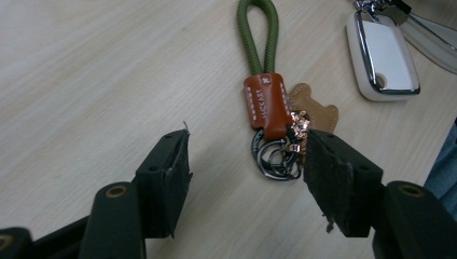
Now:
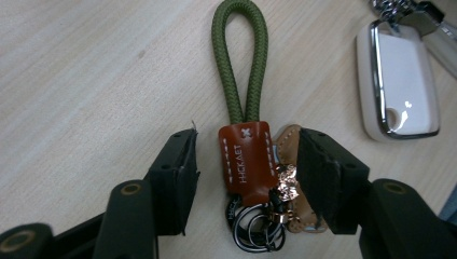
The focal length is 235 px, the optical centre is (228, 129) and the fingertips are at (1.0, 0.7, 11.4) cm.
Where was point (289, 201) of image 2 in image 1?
[302, 139]
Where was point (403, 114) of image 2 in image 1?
[389, 77]
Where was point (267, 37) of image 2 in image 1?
[278, 19]
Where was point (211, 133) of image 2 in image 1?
[237, 86]
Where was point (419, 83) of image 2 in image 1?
[399, 56]
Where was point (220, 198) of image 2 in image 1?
[245, 136]
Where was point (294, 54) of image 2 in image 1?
[299, 34]
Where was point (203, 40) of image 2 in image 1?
[230, 22]
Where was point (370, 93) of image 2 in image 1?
[362, 65]
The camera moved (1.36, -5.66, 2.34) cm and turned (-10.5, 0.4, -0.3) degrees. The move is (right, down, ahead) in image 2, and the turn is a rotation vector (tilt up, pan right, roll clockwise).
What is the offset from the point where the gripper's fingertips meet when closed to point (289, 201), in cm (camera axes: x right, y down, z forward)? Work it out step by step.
Match in image 1: (302, 139)
Lens distortion: small
With the camera's turn undone = (302, 139) rotated by (10.5, -0.4, 0.3) degrees = (301, 96)
Disparity in y = 96 − 201 = -105 px
Pixels from centre = 96 − 129 = -33 px
Depth = (focal length × move down − pixels from centre × move ahead) / disparity = (235 × (-5.66) − (-33) × 2.34) / (-105) = (-1330.1 − (-77.22)) / (-105) = -1252.88 / (-105) = 11.9 cm
Right of the camera = (x − centre x) × depth / focal length = (289 − 228) × 11.9 / 235 = 3.1 cm
Down from the camera = (y − centre y) × depth / focal length = (201 − 129) × 11.9 / 235 = 3.6 cm
Offset = (right, down, depth) − fingertips = (3.1, 3.6, 11.9) − (1.0, 0.7, 11.4) = (2.1, 2.9, 0.5) cm
Would closing now pinch that exact spot? no
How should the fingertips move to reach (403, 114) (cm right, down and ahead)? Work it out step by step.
Match in image 1: (389, 77)
Lens distortion: small
With the camera's turn undone = (389, 77) rotated by (10.5, -0.4, 0.3) degrees = (397, 31)
Disparity in y = 31 − 114 = -83 px
Pixels from centre = 31 − 129 = -98 px
Depth = (focal length × move down − pixels from centre × move ahead) / disparity = (235 × (-5.66) − (-98) × 2.34) / (-83) = (-1330.1 − (-229.32)) / (-83) = -1100.78 / (-83) = 13.3 cm
Right of the camera = (x − centre x) × depth / focal length = (403 − 228) × 13.3 / 235 = 9.9 cm
Down from the camera = (y − centre y) × depth / focal length = (114 − 129) × 13.3 / 235 = -0.8 cm
Offset = (right, down, depth) − fingertips = (9.9, -0.8, 13.3) − (1.0, 0.7, 11.4) = (8.9, -1.5, 1.9) cm
Would closing now pinch that exact spot? no
